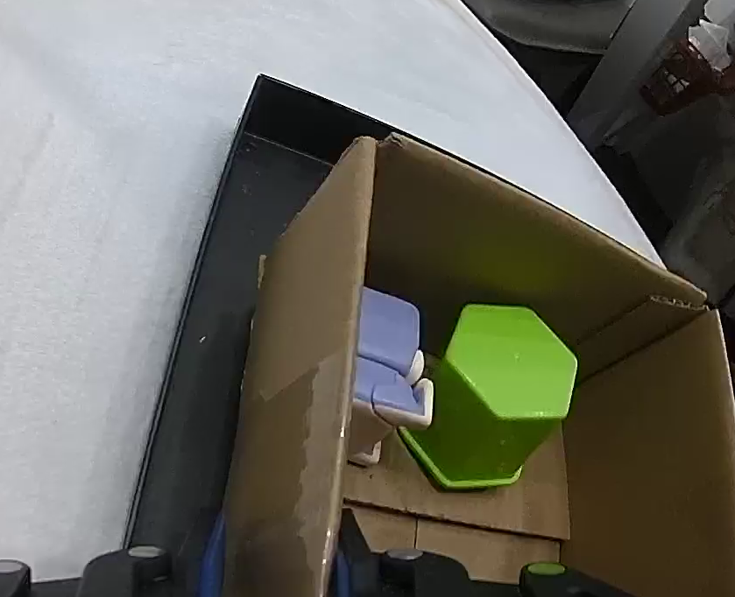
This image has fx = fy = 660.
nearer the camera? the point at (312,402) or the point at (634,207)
The point at (312,402).
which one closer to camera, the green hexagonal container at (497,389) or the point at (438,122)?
The green hexagonal container at (497,389).
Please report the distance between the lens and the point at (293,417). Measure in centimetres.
14 centimeters.
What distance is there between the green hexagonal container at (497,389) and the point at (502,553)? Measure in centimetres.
8 centimeters.
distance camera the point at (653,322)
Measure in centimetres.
23 centimeters.
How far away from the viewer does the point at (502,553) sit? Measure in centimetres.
23 centimeters.
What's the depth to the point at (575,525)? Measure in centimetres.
25 centimeters.
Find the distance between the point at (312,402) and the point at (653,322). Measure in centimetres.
15 centimeters.
